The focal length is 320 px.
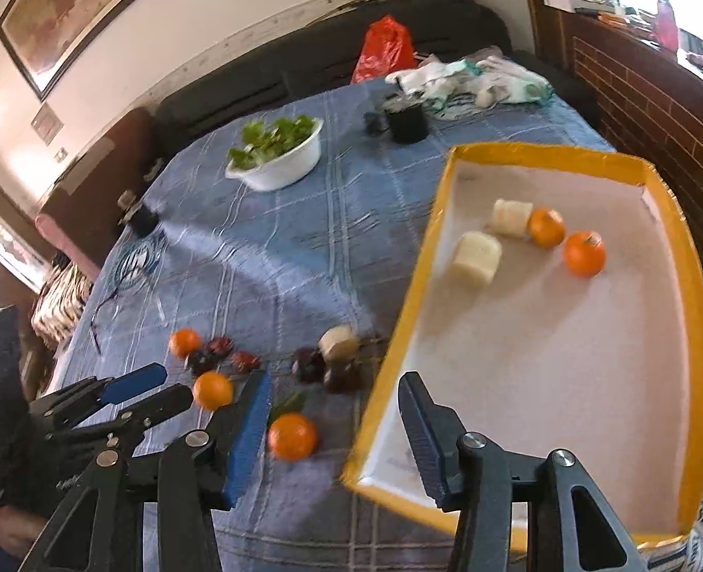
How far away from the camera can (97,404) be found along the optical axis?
16.6cm

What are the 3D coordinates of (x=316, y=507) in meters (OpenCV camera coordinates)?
(-0.022, 0.154, 0.181)

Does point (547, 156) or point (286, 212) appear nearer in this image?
point (547, 156)

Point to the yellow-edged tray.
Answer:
(410,301)

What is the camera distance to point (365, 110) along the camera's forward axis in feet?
1.580

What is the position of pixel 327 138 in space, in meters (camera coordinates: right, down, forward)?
(-0.037, -0.236, 0.468)

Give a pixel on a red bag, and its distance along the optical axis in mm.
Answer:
(384, 48), 828 mm

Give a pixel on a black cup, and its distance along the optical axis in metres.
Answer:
(406, 120), 0.374 metres

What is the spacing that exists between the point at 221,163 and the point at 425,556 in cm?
67.5

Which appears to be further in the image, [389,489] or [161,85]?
[161,85]

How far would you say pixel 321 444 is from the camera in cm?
21.1

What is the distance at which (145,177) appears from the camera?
1.419 metres

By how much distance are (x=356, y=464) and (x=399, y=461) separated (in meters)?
0.040

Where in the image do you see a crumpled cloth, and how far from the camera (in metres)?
(482, 82), 0.396 metres

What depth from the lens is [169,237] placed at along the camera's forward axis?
46.1 centimetres

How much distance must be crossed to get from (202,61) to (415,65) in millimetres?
1239

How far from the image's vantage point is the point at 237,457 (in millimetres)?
70

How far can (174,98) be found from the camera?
1.338m

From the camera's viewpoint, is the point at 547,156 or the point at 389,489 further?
the point at 547,156

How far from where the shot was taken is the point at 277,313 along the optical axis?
0.985 feet

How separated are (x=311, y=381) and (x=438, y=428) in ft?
0.560

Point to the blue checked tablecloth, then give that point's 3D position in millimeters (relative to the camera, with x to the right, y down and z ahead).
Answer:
(286,249), at (-66, -37, 320)
